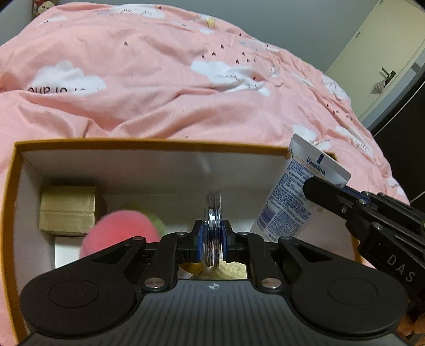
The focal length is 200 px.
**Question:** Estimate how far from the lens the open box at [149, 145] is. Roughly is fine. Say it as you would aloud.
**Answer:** one hundred twenty-eight millimetres

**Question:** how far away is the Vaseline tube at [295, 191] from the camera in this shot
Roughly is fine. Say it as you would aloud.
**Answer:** one hundred fifty-eight millimetres

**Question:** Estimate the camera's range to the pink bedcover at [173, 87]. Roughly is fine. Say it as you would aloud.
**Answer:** three hundred millimetres

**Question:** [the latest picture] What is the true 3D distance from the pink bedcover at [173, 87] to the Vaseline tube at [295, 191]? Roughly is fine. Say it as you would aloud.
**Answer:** two hundred fifty-four millimetres

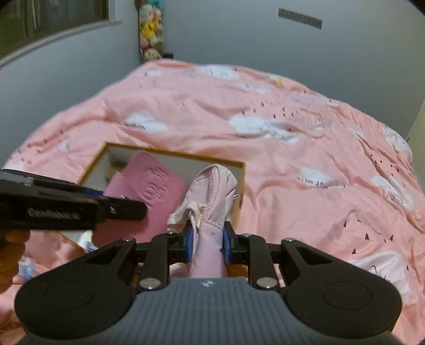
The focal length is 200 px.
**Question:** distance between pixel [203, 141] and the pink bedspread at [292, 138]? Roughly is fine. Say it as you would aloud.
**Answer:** three hundred two millimetres

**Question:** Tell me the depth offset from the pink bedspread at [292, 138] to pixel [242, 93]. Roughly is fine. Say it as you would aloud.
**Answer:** one hundred twenty-four millimetres

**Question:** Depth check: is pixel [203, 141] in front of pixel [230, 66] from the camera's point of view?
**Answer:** yes

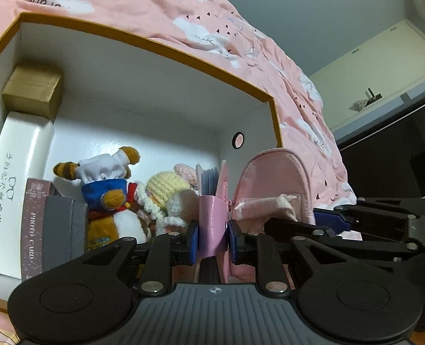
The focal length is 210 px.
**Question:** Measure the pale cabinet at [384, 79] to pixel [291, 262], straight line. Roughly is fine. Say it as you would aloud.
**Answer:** two thousand four hundred forty-one millimetres

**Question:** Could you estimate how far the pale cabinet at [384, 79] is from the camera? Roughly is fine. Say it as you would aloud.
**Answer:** one thousand four hundred seventy-six millimetres

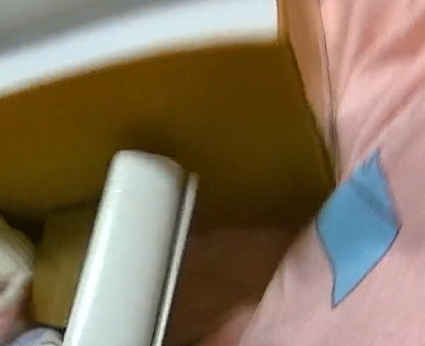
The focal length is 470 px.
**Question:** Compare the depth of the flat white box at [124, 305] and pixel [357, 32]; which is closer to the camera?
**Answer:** the flat white box at [124, 305]

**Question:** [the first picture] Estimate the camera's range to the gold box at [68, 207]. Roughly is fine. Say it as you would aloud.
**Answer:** one hundred thirty-five millimetres

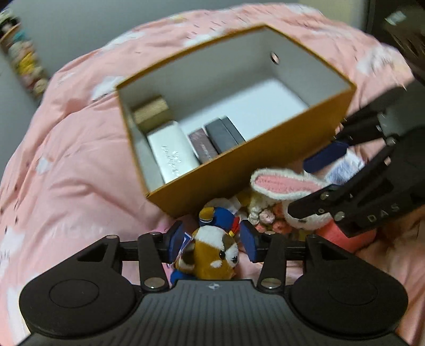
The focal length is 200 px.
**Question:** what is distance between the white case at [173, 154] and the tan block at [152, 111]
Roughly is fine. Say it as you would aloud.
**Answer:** eighty-four millimetres

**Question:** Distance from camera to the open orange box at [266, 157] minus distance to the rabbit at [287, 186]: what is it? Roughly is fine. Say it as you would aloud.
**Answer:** forty-seven millimetres

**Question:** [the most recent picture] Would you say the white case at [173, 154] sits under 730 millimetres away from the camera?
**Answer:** yes

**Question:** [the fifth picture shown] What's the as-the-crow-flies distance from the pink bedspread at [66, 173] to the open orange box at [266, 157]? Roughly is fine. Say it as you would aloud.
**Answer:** two hundred fifty-three millimetres

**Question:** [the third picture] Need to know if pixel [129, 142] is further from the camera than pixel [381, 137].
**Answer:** no

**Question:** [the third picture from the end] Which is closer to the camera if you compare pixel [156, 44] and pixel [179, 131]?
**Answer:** pixel [156, 44]

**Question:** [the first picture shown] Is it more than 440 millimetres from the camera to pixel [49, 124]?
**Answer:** no

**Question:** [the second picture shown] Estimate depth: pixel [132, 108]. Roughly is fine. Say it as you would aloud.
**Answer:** five hundred seventy-two millimetres

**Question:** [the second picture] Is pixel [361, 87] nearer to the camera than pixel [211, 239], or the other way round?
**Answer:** pixel [211, 239]

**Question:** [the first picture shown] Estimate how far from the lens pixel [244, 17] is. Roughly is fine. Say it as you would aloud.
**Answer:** one thousand three hundred eighty-nine millimetres

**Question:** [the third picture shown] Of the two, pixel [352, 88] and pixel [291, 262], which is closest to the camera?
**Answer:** pixel [291, 262]

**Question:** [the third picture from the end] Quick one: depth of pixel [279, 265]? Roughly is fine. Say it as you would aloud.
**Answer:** seventy-three millimetres

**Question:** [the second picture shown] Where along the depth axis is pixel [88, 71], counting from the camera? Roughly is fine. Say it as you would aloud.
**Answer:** one thousand three hundred thirty-one millimetres

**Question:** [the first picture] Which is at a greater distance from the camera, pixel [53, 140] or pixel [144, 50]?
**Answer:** pixel [144, 50]

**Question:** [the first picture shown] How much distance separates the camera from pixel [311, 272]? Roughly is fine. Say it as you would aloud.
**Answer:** sixty millimetres

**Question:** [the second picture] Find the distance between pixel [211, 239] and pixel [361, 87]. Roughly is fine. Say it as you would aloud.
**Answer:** two thousand two hundred twenty millimetres

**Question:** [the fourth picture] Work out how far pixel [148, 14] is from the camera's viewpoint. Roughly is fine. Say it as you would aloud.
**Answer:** three hundred forty-two millimetres

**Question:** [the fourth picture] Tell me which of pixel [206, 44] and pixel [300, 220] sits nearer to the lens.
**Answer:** pixel [206, 44]

